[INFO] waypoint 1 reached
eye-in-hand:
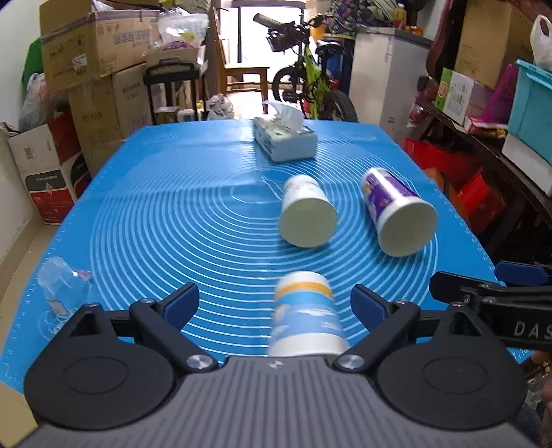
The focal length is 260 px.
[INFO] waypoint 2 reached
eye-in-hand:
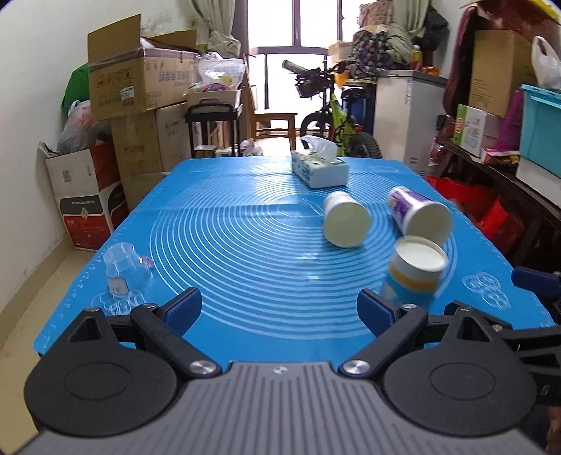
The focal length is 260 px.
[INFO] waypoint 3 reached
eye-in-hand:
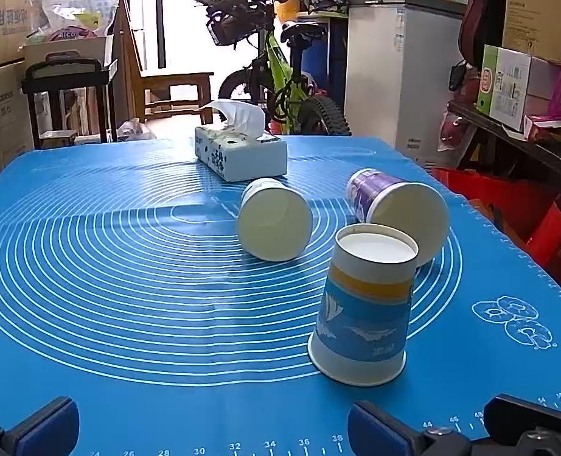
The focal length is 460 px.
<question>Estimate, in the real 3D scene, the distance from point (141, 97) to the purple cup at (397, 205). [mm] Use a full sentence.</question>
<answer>The purple cup at (397, 205) lies at a distance from point (141, 97) of about 1951 millimetres.</answer>
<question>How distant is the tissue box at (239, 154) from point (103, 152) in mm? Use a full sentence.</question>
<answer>As the crow flies, point (103, 152) to the tissue box at (239, 154) is 277 millimetres.</answer>
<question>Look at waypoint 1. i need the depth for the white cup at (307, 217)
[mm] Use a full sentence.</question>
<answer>Along the camera's viewing axis, the white cup at (307, 217) is 277 millimetres out.</answer>
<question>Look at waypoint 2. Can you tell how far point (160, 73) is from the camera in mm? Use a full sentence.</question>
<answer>Along the camera's viewing axis, point (160, 73) is 731 millimetres out.</answer>
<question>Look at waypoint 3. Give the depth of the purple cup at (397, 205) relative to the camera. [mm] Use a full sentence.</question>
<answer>The purple cup at (397, 205) sits 382 millimetres from the camera.</answer>
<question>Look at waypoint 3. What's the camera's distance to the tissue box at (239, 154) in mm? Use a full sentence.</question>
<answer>The scene depth at the tissue box at (239, 154) is 570 millimetres.</answer>
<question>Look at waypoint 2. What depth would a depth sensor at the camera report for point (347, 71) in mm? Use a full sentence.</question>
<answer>The picture puts point (347, 71) at a depth of 1997 millimetres.</answer>
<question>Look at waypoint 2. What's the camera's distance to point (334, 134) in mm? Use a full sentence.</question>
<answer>Measured from the camera, point (334, 134) is 1219 millimetres away.</answer>
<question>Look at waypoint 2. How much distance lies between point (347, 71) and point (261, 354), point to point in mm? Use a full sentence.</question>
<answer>The distance from point (347, 71) to point (261, 354) is 2426 millimetres.</answer>
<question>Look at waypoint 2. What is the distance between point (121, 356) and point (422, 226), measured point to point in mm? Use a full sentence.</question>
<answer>The estimated distance from point (422, 226) to point (121, 356) is 355 millimetres.</answer>
